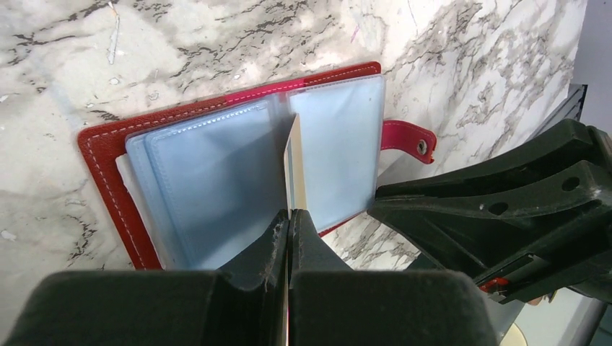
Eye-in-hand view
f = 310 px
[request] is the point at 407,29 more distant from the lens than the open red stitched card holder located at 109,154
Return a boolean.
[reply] true
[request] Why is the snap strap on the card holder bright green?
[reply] The strap is not green; it is red.
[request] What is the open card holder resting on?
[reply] The card holder is resting on a white and grey marbled surface.
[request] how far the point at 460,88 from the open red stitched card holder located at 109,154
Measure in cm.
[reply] 27.0 cm
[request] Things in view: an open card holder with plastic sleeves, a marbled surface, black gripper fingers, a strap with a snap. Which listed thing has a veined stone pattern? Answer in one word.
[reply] Surface
